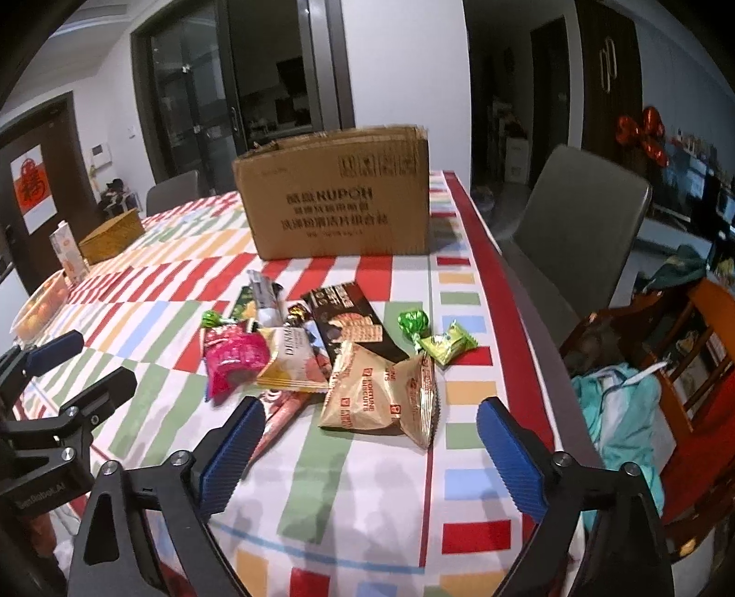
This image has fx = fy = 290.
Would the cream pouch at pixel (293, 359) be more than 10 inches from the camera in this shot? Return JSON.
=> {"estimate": false}
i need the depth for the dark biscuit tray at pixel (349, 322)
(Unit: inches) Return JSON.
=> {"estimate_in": 9.7}
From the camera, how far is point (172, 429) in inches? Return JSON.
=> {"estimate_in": 7.2}
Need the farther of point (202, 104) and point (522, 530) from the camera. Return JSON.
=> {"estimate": "point (202, 104)"}
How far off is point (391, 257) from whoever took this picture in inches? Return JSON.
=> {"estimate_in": 14.0}
